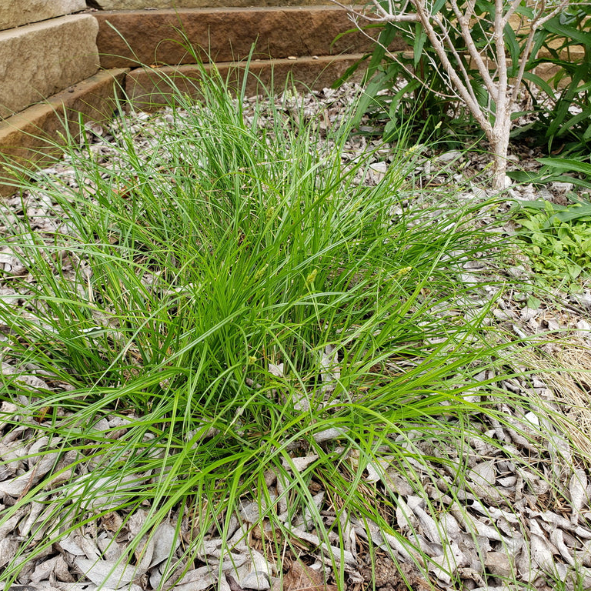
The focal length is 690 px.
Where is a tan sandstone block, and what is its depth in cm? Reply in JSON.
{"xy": [225, 35], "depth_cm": 172.3}
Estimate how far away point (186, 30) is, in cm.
166.7
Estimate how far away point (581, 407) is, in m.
0.99
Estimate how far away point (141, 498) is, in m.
0.86
